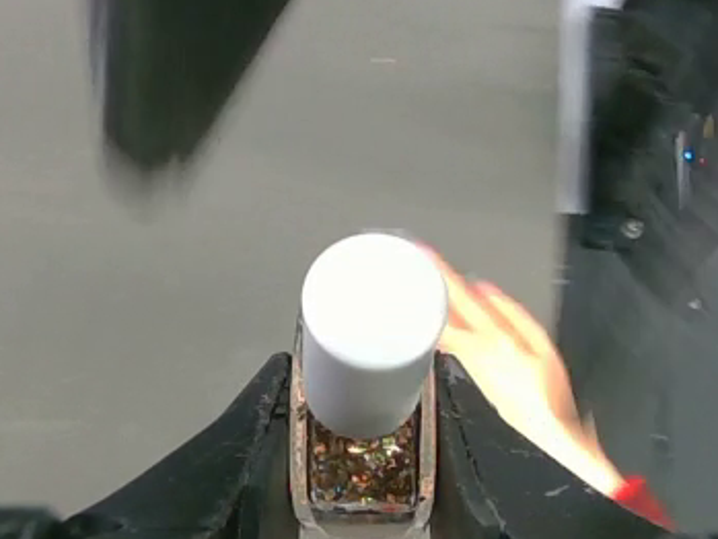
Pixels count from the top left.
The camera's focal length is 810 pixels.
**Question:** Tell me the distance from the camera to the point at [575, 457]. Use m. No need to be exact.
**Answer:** 0.41 m

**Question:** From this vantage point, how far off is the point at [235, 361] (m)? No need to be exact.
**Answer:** 0.45 m

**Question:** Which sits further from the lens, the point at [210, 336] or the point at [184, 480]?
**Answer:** The point at [210, 336]

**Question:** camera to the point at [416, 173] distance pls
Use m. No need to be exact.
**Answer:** 0.52 m

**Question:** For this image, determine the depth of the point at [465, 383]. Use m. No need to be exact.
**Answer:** 0.13 m

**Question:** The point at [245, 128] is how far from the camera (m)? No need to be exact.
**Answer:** 0.52 m

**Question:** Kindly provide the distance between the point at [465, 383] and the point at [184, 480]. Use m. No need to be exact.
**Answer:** 0.06 m

